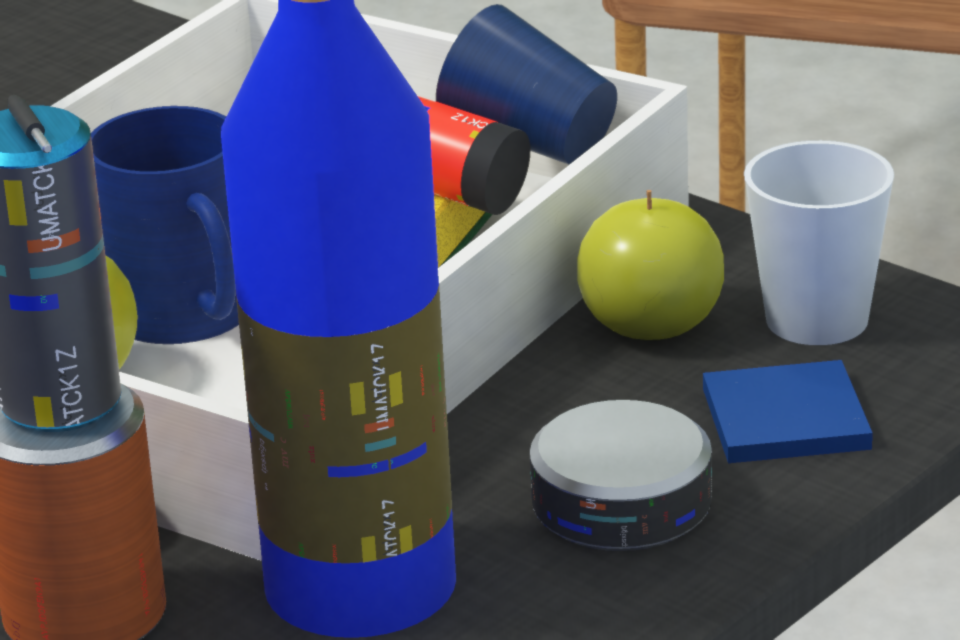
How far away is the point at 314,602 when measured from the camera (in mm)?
1348

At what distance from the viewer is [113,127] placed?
5.218 ft

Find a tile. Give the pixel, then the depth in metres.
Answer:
(786, 411), 1.485 metres

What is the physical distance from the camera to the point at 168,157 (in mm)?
1614

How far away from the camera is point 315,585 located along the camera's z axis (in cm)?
134.3

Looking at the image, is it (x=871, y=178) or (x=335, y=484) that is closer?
(x=335, y=484)

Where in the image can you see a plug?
(28,122)

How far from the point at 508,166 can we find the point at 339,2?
387mm

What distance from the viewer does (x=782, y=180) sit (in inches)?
61.89

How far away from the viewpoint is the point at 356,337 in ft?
4.192

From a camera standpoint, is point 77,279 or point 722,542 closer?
point 77,279

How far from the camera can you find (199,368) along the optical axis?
1.559m

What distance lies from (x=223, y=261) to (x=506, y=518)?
21.0 cm

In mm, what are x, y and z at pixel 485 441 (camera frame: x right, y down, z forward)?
(3, 60, 1491)

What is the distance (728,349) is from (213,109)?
393 mm

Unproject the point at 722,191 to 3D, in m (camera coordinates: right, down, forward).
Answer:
(0.254, -0.135, 3.178)

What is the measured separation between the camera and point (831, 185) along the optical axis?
1.576 meters

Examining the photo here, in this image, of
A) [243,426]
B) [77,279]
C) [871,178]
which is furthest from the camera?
[871,178]

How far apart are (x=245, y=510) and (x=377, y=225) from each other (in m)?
0.203
